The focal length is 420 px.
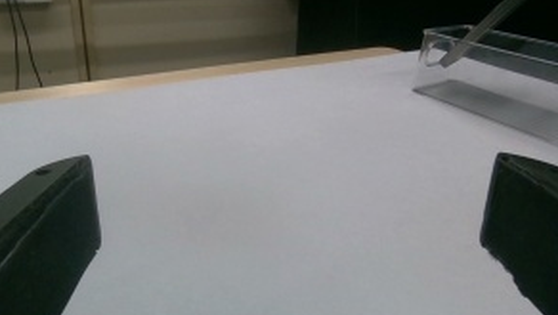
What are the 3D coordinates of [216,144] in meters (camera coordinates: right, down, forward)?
(-0.053, -0.011, 0.349)

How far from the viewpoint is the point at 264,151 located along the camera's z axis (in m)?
0.34

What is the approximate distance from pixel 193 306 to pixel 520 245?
15.4cm

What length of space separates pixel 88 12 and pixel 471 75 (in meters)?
1.34

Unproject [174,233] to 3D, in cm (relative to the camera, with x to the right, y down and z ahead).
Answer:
(-6.2, 4.5, 24.4)

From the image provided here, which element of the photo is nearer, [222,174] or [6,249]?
[6,249]

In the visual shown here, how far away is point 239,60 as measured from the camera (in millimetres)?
1890

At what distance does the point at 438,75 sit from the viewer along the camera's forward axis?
48.7cm

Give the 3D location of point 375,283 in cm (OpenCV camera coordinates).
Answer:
(5.1, 6.7, 22.6)

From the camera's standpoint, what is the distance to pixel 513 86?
1.400ft

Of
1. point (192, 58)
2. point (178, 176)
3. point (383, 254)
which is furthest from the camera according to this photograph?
point (192, 58)

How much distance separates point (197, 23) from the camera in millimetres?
1675

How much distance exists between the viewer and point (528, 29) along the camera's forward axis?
3.511 feet

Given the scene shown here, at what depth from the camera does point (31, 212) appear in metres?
0.07

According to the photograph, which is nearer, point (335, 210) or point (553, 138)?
point (335, 210)

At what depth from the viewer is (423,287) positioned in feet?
0.74

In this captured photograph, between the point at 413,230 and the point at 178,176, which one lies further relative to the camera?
the point at 178,176

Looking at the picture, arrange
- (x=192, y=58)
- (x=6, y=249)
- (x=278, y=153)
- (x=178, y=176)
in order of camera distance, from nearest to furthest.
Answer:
(x=6, y=249) < (x=178, y=176) < (x=278, y=153) < (x=192, y=58)

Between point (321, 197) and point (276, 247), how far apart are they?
6.4 centimetres

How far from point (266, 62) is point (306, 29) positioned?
0.94 metres

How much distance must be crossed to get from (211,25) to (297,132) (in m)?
1.47

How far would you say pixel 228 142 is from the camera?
354 mm

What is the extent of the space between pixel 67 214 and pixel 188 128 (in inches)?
11.67
